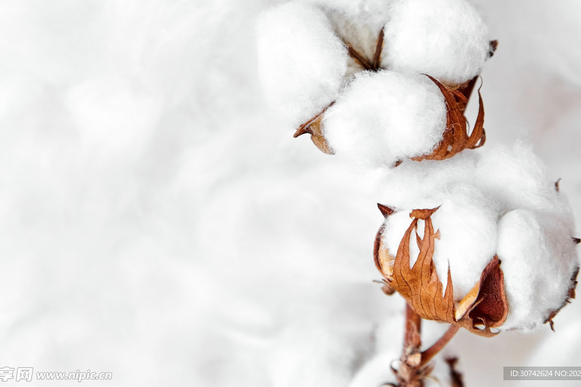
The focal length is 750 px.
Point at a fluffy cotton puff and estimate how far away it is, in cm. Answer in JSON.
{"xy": [299, 60], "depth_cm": 18.7}
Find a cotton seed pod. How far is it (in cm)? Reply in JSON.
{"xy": [487, 284], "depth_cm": 17.7}
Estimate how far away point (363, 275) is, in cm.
27.1
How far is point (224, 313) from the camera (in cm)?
27.1
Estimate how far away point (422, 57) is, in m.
0.189
